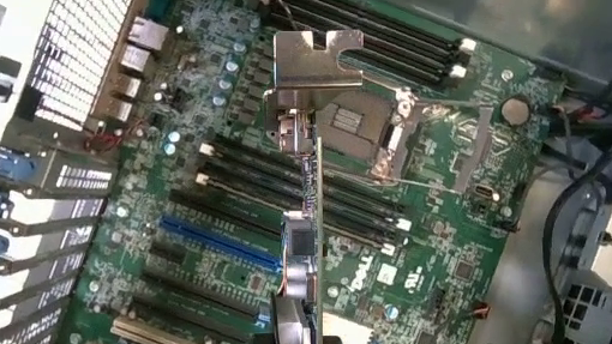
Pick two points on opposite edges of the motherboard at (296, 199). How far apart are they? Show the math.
True span ≈ 28.7 cm
Opposite edges: (123, 142), (495, 266)
Apparent span = √((495 - 123)² + (266 - 142)²) = 392 px
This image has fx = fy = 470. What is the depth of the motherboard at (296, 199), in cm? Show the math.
Depth = focal length · true span / apparent span = 470 · 28.7 / 392 = 34.4 cm
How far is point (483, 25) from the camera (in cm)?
32.6
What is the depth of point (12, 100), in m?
0.195
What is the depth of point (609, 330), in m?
0.300
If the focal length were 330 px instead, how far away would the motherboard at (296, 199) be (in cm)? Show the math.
Depth = focal length · true span / apparent span = 330 · 28.7 / 392 = 24.2 cm
